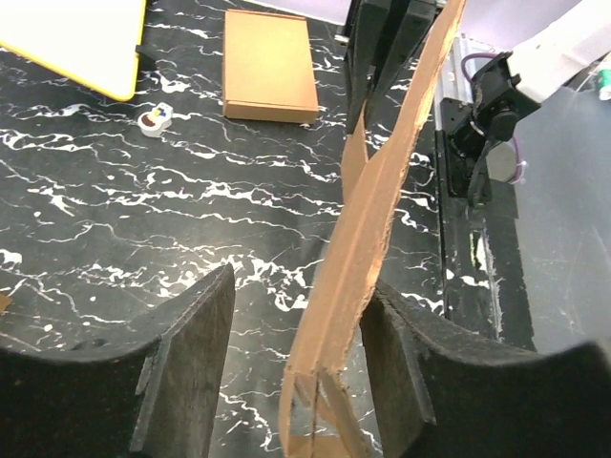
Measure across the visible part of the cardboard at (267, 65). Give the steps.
Real span ≈ 13.5 cm
Edges: (224, 65), (312, 67)
Span in the image = √((312 - 224)² + (67 - 65)²) = 88 px
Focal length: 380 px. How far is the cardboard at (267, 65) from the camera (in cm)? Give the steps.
Depth = focal length × real span / span in the image = 380 × 13.5 / 88 = 58.3 cm
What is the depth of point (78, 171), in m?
0.461
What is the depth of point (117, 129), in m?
0.498
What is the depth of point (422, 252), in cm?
50.7
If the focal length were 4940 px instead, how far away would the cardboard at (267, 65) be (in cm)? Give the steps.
Depth = focal length × real span / span in the image = 4940 × 13.5 / 88 = 757.8 cm
